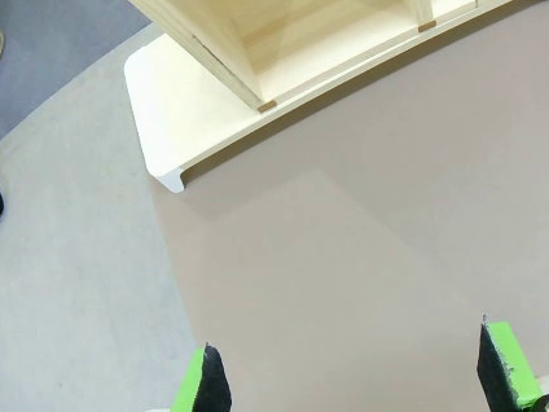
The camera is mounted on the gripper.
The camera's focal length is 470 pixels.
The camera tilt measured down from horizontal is 66 deg.
